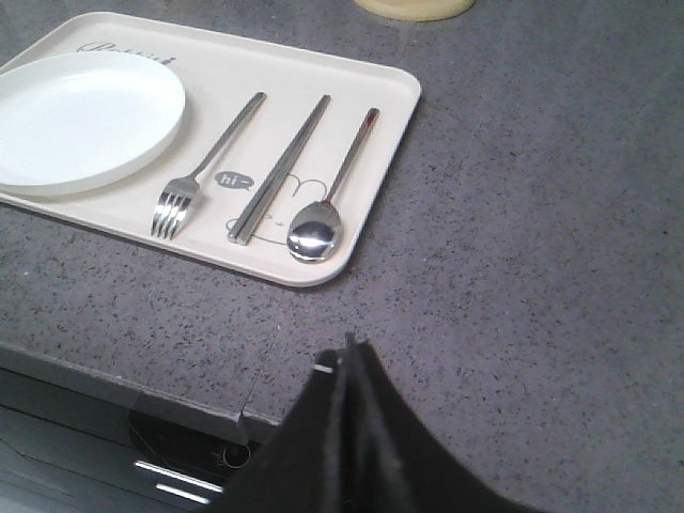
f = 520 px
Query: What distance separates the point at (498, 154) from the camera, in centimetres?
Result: 44.1 cm
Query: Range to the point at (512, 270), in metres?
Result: 0.361 m
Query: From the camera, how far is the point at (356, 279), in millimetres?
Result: 355 mm
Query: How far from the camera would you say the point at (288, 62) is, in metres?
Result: 0.528 m
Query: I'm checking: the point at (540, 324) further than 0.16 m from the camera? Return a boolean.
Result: True
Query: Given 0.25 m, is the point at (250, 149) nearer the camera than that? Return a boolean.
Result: False
